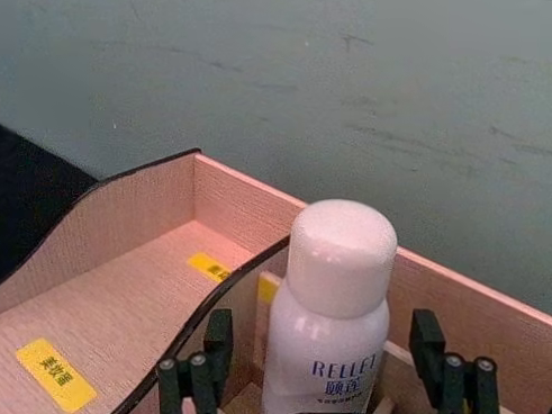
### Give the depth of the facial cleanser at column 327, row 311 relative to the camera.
5.7 in or so.

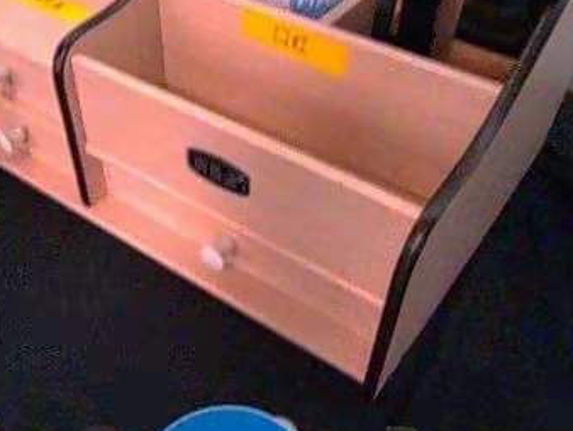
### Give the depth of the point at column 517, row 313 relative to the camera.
11.9 in or so.

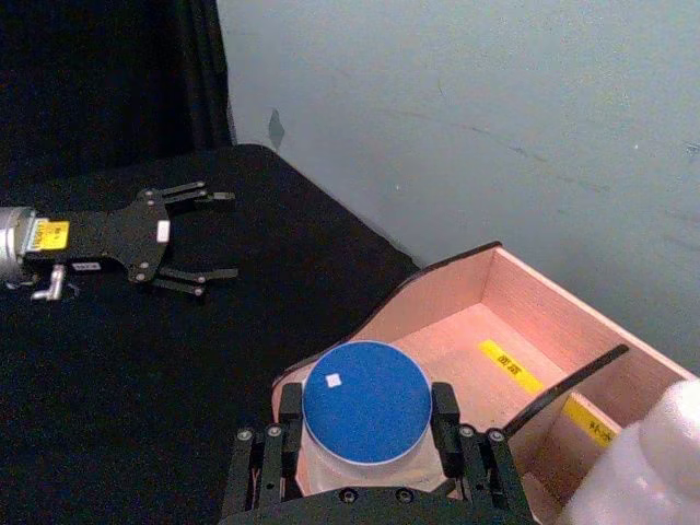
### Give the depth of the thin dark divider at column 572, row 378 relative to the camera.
9.0 in or so.

